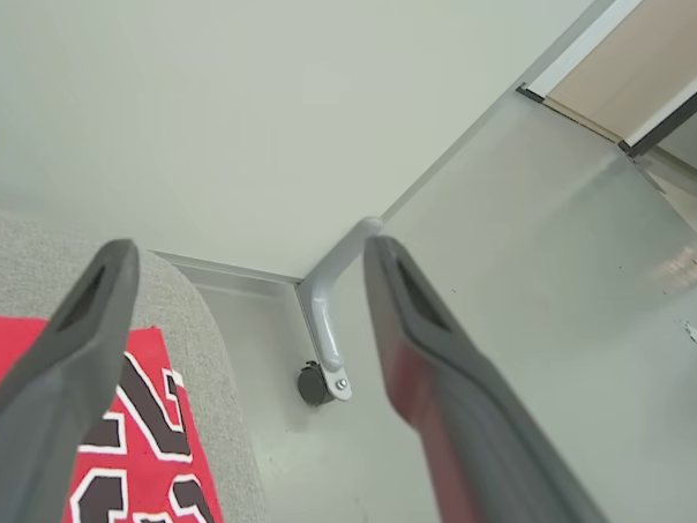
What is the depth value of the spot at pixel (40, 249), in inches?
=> 11.6 in
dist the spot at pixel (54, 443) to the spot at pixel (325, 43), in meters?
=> 0.614 m
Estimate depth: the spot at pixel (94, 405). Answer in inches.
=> 3.3 in
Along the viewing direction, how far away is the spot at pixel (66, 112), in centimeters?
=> 55.6 cm
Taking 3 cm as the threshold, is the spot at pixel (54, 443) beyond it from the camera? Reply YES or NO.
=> YES
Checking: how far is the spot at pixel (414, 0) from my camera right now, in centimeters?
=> 62.4 cm
